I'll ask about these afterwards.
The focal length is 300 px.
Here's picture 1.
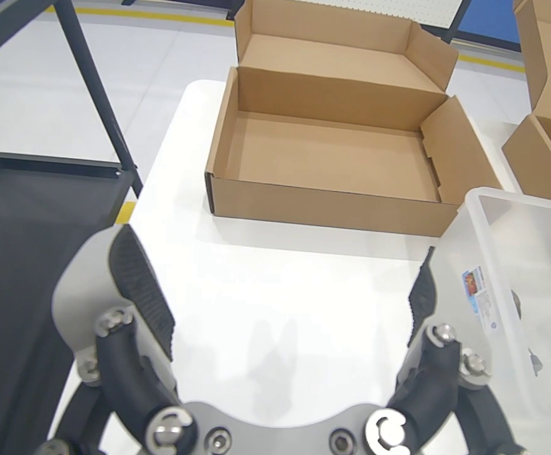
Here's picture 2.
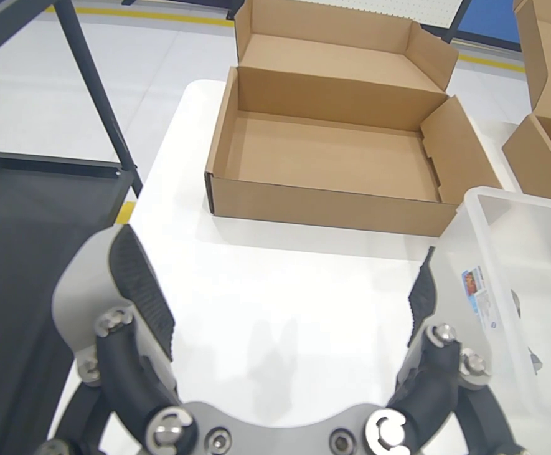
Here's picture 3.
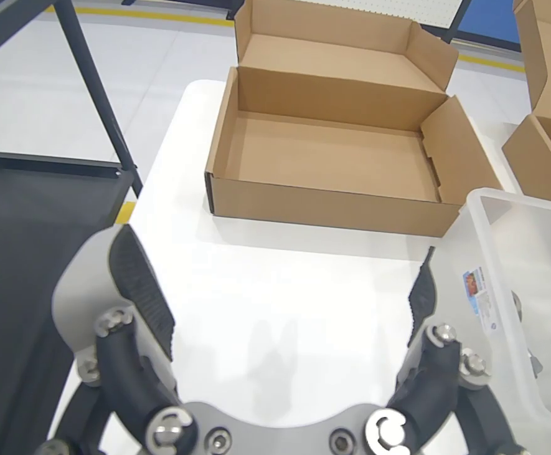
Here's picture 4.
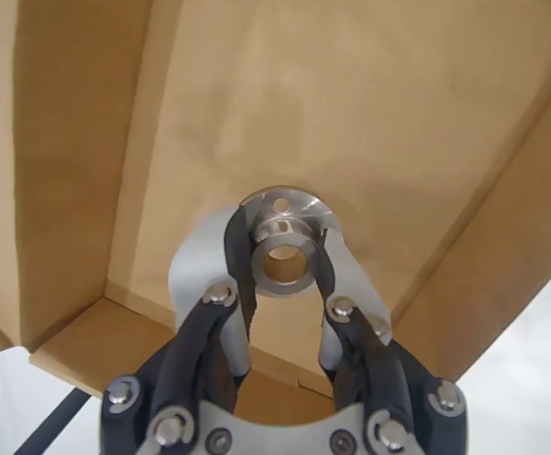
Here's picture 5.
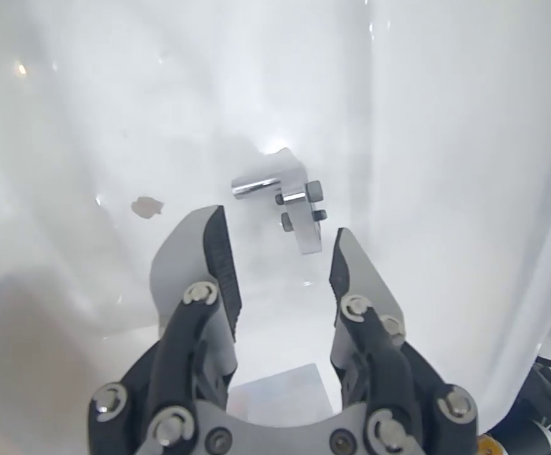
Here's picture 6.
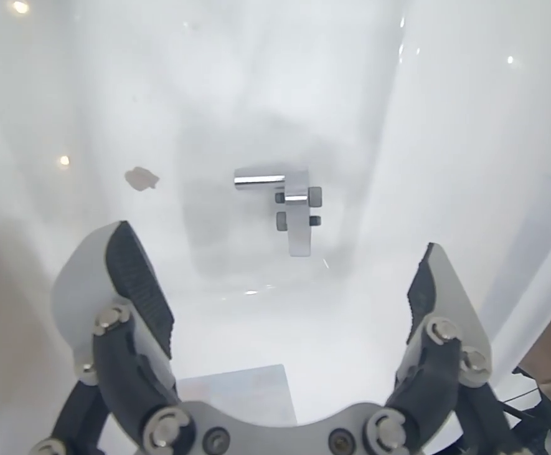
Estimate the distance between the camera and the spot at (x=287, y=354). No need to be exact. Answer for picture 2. Around 26cm
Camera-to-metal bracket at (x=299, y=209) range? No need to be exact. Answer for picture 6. Around 14cm
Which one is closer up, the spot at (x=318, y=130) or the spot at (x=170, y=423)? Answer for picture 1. The spot at (x=170, y=423)
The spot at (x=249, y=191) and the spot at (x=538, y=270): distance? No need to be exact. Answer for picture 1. Around 36cm
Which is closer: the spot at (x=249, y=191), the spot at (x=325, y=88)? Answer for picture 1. The spot at (x=249, y=191)
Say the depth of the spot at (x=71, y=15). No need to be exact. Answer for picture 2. Around 38cm
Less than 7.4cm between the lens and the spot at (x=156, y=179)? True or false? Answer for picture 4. False
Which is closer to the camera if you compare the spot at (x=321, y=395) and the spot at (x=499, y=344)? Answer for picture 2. The spot at (x=499, y=344)
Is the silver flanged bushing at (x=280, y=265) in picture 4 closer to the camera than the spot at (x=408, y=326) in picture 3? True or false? True
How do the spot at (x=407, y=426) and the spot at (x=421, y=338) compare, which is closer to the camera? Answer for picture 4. The spot at (x=407, y=426)
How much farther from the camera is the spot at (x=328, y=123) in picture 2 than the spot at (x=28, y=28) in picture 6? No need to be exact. 37cm
